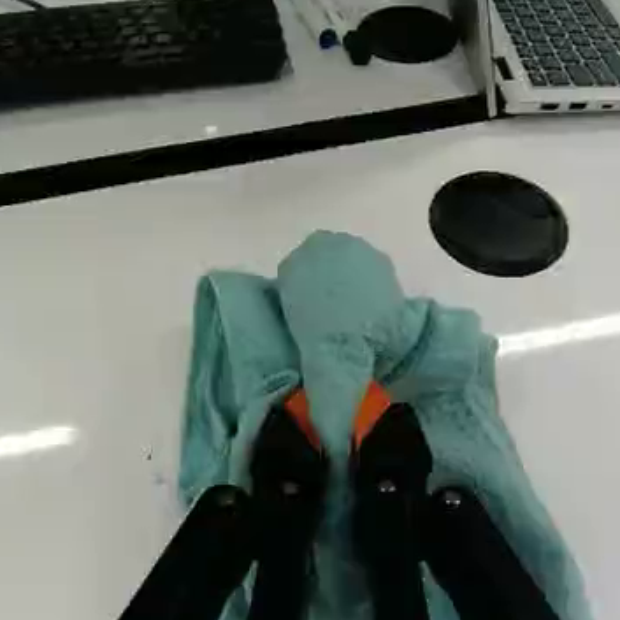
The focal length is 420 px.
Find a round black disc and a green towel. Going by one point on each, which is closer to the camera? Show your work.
Round black disc: pixel (499, 225), depth: about 27.6 cm
Green towel: pixel (346, 295), depth: about 16.9 cm
Comparison: 16.9 < 27.6
Closer to the camera: green towel
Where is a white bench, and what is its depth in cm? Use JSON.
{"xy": [23, 324], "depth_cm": 24.4}
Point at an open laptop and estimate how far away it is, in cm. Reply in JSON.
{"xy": [575, 14], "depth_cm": 36.8}
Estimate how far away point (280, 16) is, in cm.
38.8
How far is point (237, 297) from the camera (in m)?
0.206
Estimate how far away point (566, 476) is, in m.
0.204
